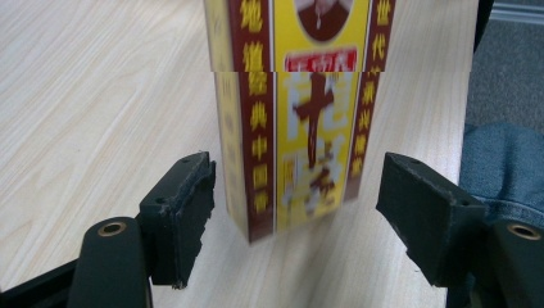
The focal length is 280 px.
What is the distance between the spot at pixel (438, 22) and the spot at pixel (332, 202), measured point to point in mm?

roughly 170 mm

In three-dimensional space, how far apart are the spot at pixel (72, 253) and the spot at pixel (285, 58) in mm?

roughly 168 mm

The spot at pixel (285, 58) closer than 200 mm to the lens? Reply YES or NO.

YES

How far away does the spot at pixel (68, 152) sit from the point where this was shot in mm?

roughly 200 mm

